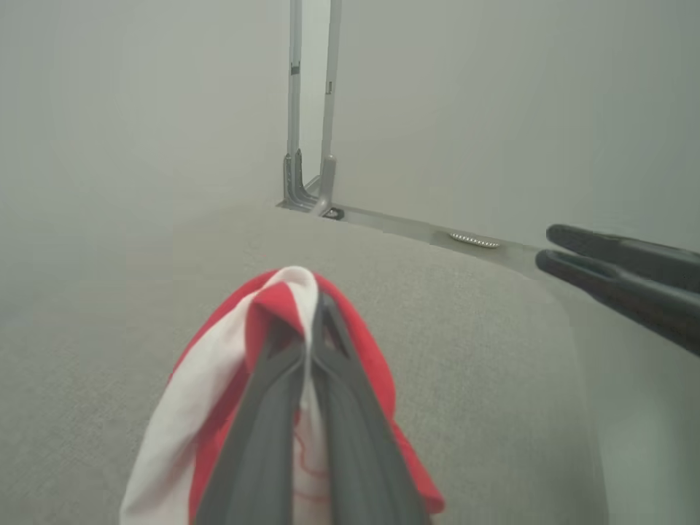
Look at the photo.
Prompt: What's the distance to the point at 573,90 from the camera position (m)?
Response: 0.834 m.

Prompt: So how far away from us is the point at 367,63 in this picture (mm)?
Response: 968 mm.

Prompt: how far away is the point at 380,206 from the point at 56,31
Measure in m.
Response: 0.870 m.

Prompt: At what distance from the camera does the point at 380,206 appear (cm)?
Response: 115.3 cm.

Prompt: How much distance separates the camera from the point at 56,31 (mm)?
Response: 473 mm.

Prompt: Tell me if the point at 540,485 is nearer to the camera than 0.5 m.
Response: Yes.

